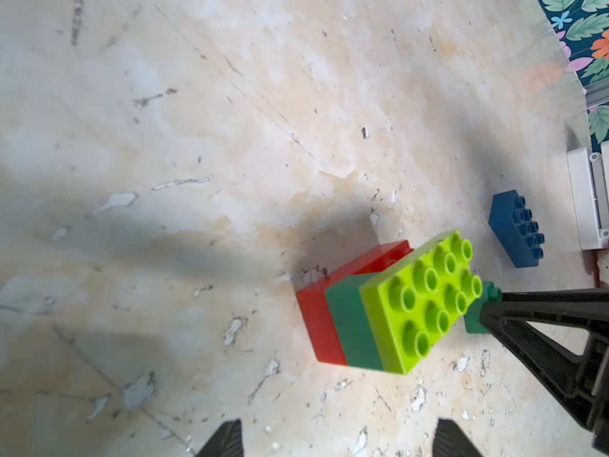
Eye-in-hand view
Is the width of the loose blue brick at (517, 226) over 0.02 meters? Write 1 for yes and 0 for no. 1
Someone wants to drag the loose blue brick at (517, 226) to the lime-green brick at (421, 301). Do they drag it right or left in the picture? left
Does the loose blue brick at (517, 226) have to move farther from or closer to the camera to get to the lime-green brick at (421, 301)? closer
To drag the lime-green brick at (421, 301) across to the loose blue brick at (517, 226), does it go up or down in the image? up
